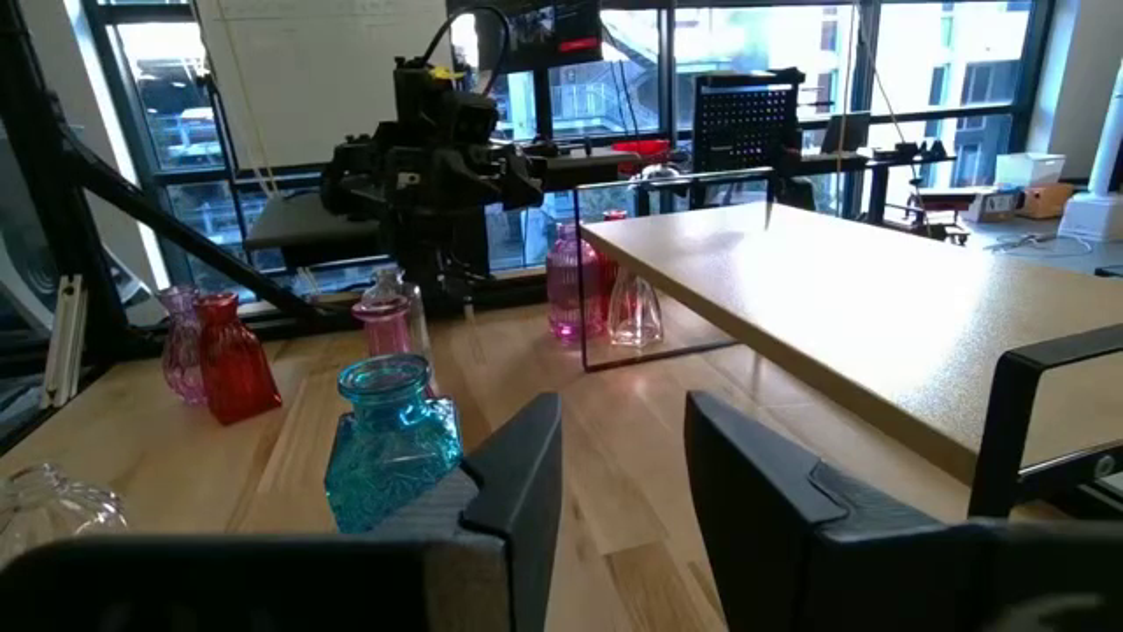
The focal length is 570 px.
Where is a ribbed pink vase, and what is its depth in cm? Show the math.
Pixel: (178, 297)
Edge pixels: (176, 286), (185, 400)
Span in pixels = √((185 - 176)² + (400 - 286)²) = 114 px
Physical span ≈ 10.9 cm
Depth = focal length · physical span / span in pixels = 570 · 10.9 / 114 = 54.5 cm
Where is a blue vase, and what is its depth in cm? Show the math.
Pixel: (395, 450)
Edge pixels: (333, 449), (458, 432)
Span in pixels = √((458 - 333)² + (449 - 432)²) = 126 px
Physical span ≈ 6.1 cm
Depth = focal length · physical span / span in pixels = 570 · 6.1 / 126 = 27.6 cm
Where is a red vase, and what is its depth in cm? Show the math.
Pixel: (239, 385)
Edge pixels: (206, 297), (249, 416)
Span in pixels = √((249 - 206)² + (416 - 297)²) = 127 px
Physical span ≈ 11.3 cm
Depth = focal length · physical span / span in pixels = 570 · 11.3 / 127 = 50.7 cm
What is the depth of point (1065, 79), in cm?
421.4
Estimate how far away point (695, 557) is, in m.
0.328
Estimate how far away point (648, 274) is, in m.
0.378
